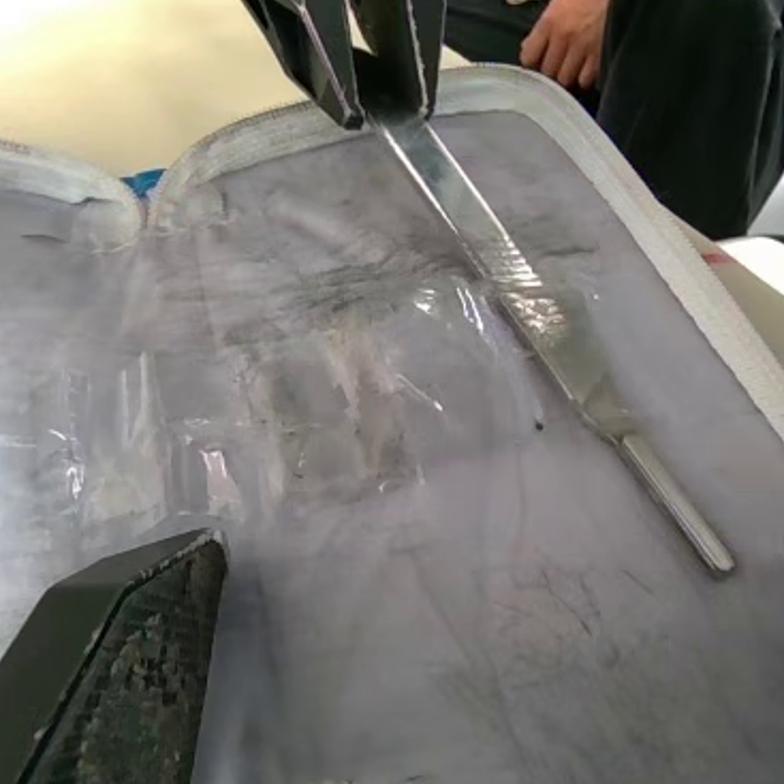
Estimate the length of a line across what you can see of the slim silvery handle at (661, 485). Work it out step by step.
Physical size ~ 2.2 cm
Edges: (625, 436), (727, 573)
Apparent size = sqrt((727 - 625)**2 + (573 - 436)**2) = 171 px
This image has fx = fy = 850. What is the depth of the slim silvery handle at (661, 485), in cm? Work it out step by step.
Distance = focal length * physical size / apparent size = 850 * 2.2 / 171 = 10.9 cm
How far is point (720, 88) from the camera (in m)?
0.820
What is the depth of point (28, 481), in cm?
11.0
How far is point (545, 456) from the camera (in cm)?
11.2
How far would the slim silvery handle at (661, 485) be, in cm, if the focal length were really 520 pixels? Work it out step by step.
Distance = focal length * physical size / apparent size = 520 * 2.2 / 171 = 6.7 cm
